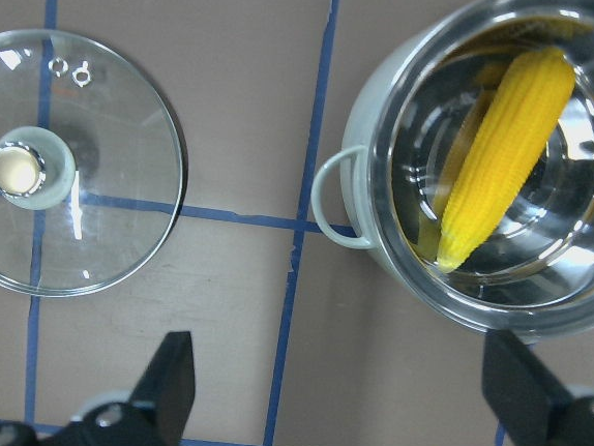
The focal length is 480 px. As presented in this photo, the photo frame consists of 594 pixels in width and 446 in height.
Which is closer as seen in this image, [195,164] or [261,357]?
[195,164]

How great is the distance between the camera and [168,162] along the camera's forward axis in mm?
441

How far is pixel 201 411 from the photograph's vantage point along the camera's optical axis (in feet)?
1.581

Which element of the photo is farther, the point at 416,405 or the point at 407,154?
the point at 416,405

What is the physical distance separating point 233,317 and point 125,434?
14.87 inches

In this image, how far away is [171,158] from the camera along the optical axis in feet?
1.446

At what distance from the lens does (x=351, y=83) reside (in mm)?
433

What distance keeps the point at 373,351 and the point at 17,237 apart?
1.159 feet

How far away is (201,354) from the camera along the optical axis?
1.549 ft

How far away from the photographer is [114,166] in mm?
441

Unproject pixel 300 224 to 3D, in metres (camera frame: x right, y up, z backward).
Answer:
(0.003, -0.001, -0.454)

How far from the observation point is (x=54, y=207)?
44.5 cm

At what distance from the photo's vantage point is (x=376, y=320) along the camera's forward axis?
47.1cm

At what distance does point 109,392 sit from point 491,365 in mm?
434

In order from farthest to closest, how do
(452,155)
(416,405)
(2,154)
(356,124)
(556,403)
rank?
(416,405) > (452,155) > (2,154) > (356,124) > (556,403)

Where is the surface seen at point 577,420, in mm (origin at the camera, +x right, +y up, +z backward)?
(57, -40, -96)

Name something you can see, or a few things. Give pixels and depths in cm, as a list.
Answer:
- pot (376,137): 30.7 cm
- corn (501,156): 36.4 cm

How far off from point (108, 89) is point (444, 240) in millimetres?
320
